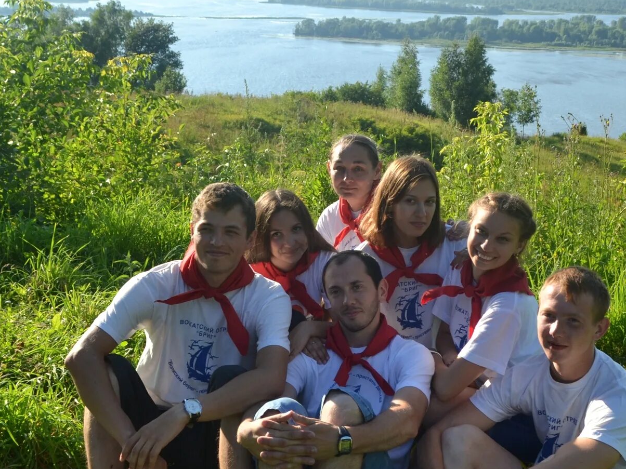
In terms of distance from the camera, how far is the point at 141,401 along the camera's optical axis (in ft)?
9.68

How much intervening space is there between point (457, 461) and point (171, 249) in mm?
3326

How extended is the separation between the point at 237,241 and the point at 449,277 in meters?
0.96

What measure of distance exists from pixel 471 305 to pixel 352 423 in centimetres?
78

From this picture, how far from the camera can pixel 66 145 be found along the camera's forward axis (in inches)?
274

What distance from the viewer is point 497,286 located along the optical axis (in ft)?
10.1

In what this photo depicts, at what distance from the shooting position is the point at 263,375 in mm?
2847

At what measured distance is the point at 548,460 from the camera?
246cm

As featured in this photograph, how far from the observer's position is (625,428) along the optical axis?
246cm

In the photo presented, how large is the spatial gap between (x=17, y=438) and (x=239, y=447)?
100 cm

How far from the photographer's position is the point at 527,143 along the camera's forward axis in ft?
24.6

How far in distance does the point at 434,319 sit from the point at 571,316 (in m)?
0.96

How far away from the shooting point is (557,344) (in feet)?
8.53

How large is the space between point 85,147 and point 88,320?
10.2ft

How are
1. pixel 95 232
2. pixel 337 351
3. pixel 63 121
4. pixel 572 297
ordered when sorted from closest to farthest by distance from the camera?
1. pixel 572 297
2. pixel 337 351
3. pixel 95 232
4. pixel 63 121

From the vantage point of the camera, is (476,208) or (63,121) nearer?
(476,208)

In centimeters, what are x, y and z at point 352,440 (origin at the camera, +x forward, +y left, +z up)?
(261, -12, -63)

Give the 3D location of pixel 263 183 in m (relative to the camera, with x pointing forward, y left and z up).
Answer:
(6.77, 0.39, 0.41)

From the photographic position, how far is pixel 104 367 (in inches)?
113

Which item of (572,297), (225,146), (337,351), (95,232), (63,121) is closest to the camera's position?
(572,297)

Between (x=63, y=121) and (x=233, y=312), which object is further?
(x=63, y=121)

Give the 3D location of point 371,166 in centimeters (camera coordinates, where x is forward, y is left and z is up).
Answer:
(385, -27, 31)

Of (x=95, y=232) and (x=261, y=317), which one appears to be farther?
(x=95, y=232)
